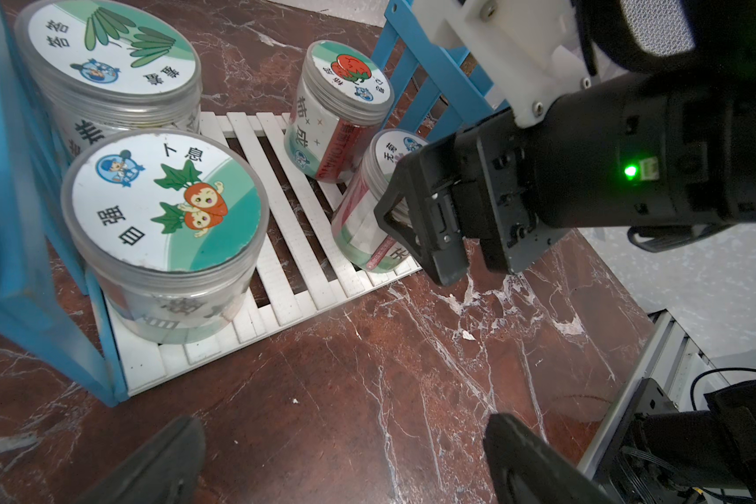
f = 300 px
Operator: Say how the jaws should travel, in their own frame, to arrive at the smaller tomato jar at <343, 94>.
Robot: right: 0.001 metres, up: 0.094 metres and forward: 0.205 metres
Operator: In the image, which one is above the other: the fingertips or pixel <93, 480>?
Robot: the fingertips
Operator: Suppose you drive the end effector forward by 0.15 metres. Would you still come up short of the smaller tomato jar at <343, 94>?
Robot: yes
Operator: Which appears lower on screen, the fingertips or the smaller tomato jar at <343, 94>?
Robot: the fingertips
